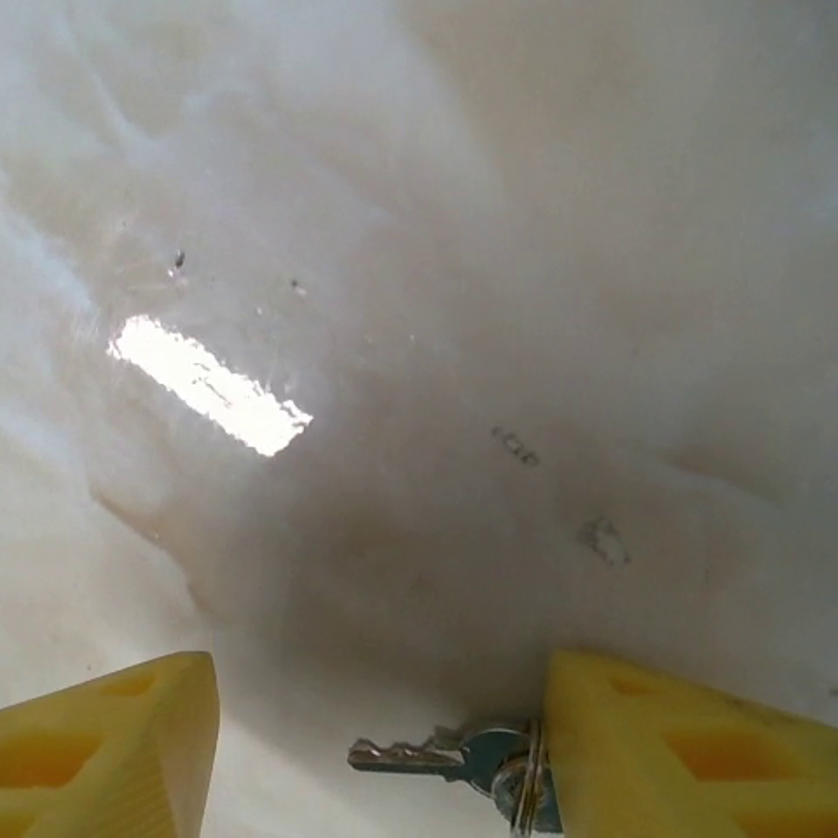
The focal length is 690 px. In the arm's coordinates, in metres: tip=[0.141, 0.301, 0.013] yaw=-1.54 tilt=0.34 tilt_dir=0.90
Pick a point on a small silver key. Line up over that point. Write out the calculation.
Small silver key: pixel (426, 755)
Where the gripper would land: (391, 664)
Error right in the picture ~ 0.006 m
Error up in the picture ~ -0.015 m
Picture right, in the arm's axes = (cos(yaw), sin(yaw)) = (cos(-1.54), sin(-1.54)) = (0.031, -1.000)
Picture up, in the arm's axes = (-sin(yaw), cos(yaw)) = (1.000, 0.031)
Move = error right * picture right + error up * picture up = 0.006 * (0.031, -1.000) + (-0.015) * (1.000, 0.031) = (-0.015, -0.006) m
Goal = tip + move = (0.141, 0.301) + (-0.015, -0.006) = (0.126, 0.295) m
Distance to move = sqrt((-0.015)**2 + (-0.006)**2) = 0.016 m
Already lined up (within 0.02 m)? 0.016 < 0.02, so yes
